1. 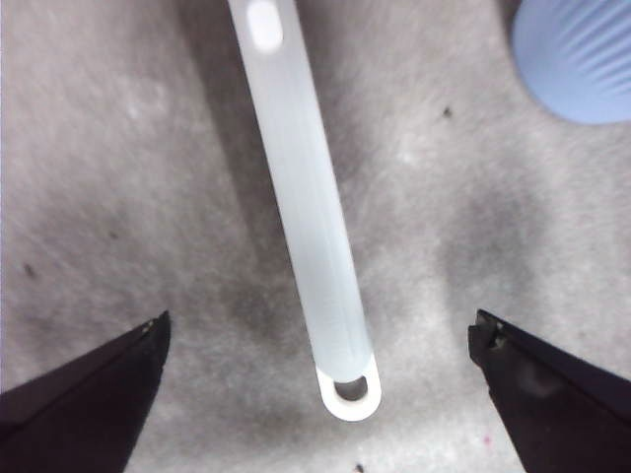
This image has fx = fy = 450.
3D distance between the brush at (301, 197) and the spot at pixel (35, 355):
9.9cm
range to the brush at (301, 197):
13.2cm
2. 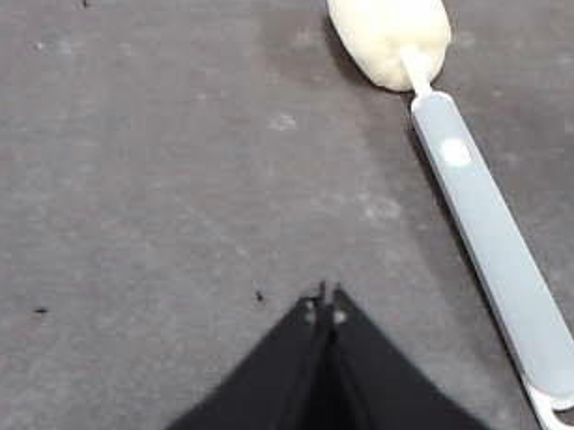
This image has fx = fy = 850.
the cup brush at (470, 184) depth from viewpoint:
30.9cm
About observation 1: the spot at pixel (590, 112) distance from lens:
14.0cm
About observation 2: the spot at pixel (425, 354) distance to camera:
27.1cm
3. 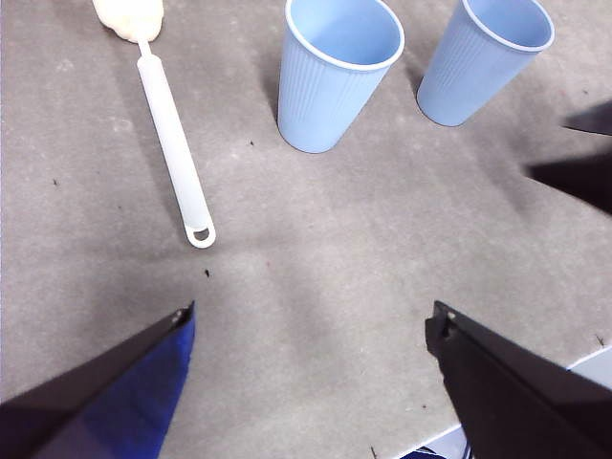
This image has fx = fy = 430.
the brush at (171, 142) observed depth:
31.8cm
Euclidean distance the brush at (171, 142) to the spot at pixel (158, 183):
3.1cm
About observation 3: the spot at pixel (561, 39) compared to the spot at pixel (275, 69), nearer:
the spot at pixel (275, 69)
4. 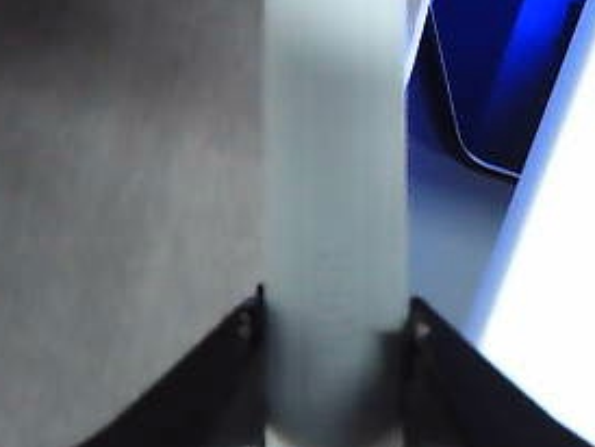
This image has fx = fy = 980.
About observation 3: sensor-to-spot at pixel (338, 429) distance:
27.5cm
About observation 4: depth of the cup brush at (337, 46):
11.3cm
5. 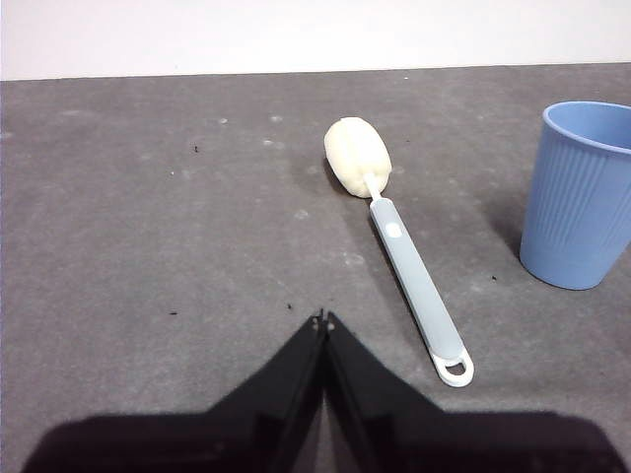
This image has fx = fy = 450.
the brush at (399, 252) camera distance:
30.5cm
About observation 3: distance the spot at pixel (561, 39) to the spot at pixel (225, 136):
45.5cm
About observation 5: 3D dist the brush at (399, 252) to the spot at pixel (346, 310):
5.6cm
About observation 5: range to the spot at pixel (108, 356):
25.1cm
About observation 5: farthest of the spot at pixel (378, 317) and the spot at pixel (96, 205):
the spot at pixel (96, 205)
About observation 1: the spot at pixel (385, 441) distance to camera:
14.8cm
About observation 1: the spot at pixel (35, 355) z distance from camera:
14.3cm
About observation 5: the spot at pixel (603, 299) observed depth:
29.9cm
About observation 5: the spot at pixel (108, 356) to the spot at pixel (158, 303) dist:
4.6cm
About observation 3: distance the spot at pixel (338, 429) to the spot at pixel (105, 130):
27.1cm
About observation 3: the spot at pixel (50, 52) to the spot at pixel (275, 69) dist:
18.5cm
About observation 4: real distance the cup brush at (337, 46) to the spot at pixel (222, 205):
14.5cm
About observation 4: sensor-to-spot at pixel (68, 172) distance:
25.6cm
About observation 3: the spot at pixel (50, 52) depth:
35.0cm
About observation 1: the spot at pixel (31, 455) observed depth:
7.7cm
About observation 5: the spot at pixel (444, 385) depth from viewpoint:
24.0cm
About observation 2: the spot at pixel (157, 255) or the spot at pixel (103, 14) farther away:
the spot at pixel (103, 14)
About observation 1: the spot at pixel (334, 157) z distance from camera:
15.0cm
